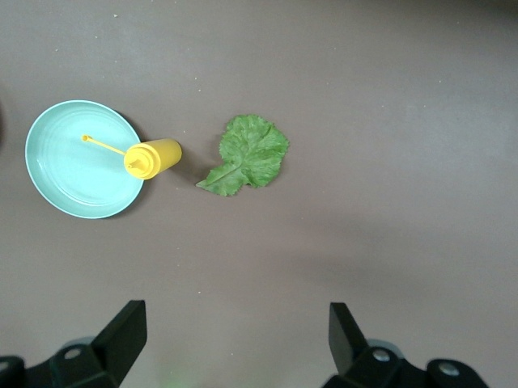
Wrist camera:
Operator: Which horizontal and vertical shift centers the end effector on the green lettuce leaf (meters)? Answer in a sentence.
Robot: Aiming the tool tip at the green lettuce leaf without moving forward requires 0.000m right and 0.100m up.
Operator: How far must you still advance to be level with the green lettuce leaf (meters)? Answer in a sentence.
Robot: In the gripper's forward direction, the gap from the tips to the green lettuce leaf measures 0.387m.
